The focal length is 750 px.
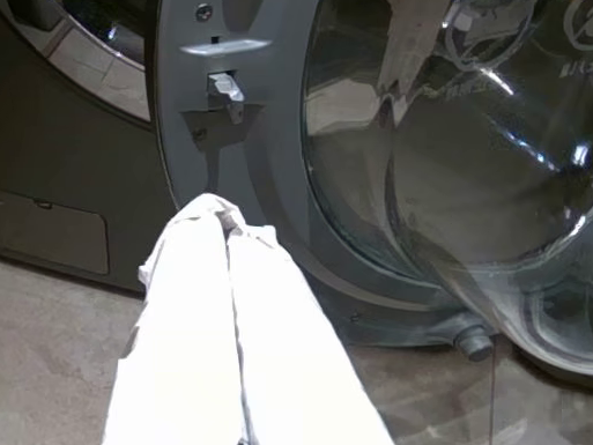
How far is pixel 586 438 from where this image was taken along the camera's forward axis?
96.8cm

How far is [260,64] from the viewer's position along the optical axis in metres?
0.379

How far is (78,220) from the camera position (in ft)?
3.037

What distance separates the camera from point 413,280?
524 mm

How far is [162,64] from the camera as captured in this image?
365 millimetres

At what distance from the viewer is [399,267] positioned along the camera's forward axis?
0.513 m

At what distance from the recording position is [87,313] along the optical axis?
3.269ft

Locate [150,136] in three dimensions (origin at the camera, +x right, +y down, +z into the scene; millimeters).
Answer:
(-157, -92, 802)

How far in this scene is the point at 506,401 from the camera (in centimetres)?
98.9

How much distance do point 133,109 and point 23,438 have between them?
0.419 metres

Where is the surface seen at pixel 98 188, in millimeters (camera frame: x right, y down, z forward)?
(-237, -41, 881)

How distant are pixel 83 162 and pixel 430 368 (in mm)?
511

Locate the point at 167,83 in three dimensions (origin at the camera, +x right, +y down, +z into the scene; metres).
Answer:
(-0.064, -0.068, 0.370)

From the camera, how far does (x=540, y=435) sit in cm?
96.1
